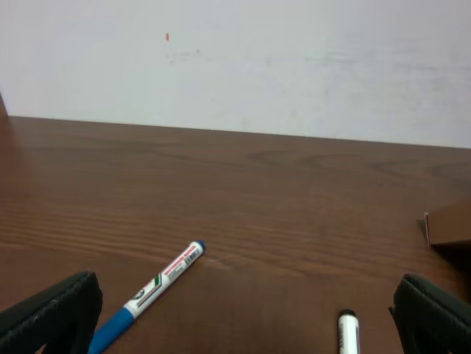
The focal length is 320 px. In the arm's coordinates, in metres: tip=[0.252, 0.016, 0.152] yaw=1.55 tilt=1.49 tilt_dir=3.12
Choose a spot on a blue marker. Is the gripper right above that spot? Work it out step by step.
Blue marker: at (136, 305)
Where the gripper would land: below the picture
Offset right in the picture ≈ -0.085 m
Offset up in the picture ≈ 0.110 m
Picture right, in the arm's axes = (cos(yaw), sin(yaw)) = (cos(1.55), sin(1.55)) = (0.021, 1.000)
Picture up, in the arm's axes = (-sin(yaw), cos(yaw)) = (-1.000, 0.021)
Move = offset right × picture right + offset up × picture up = -0.085 × (0.021, 1.000) + 0.110 × (-1.000, 0.021) = (-0.112, -0.083) m
Goal = tip + move = (0.252, 0.016) + (-0.112, -0.083) = (0.140, -0.067) m
Length of the move = √((-0.112)² + (-0.083)²) = 0.139 m
Lined up (within 0.02 m)? 0.139 ≥ 0.02, so no
